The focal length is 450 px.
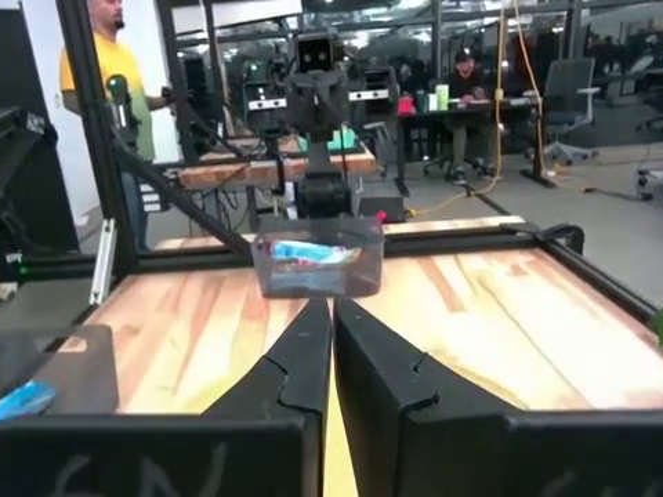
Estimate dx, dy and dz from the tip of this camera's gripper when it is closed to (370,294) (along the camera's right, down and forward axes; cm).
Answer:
(5.4, 4.9, 55.0)

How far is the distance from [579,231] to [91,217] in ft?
11.752

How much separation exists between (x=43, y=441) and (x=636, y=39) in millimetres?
5892

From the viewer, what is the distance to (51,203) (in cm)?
311.5

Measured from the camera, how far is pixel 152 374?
0.498m

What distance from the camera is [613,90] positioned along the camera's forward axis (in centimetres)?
485.3

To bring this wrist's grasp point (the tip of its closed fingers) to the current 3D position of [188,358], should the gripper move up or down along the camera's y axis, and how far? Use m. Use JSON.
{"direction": "down", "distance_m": 0.114}

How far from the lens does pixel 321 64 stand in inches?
21.59

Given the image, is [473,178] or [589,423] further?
[473,178]

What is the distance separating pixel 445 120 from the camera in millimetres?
4546

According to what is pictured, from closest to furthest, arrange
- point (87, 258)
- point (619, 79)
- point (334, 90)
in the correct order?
1. point (334, 90)
2. point (87, 258)
3. point (619, 79)

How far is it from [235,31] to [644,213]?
4137 millimetres

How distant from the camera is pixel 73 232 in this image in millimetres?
3284

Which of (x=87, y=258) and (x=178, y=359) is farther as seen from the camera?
(x=87, y=258)

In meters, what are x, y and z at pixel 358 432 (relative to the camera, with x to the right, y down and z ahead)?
(0.005, 0.033, 0.082)

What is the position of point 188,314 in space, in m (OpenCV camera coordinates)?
(-0.206, 0.094, 0.631)

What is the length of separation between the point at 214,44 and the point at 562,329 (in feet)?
15.394

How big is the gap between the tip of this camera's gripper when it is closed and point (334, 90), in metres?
0.455

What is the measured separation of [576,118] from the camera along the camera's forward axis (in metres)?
4.888

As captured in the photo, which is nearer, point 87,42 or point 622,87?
point 87,42

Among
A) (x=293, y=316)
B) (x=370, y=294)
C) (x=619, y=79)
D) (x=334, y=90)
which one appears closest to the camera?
(x=334, y=90)

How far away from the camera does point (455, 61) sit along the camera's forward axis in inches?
178.40

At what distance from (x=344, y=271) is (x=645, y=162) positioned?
17.558ft

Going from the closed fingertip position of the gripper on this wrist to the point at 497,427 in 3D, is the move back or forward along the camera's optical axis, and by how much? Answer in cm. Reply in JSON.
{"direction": "back", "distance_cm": 7.1}

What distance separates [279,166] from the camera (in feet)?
5.632

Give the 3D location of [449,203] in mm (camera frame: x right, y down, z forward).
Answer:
(1037, -400, 4086)

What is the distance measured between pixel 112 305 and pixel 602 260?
2.891 meters
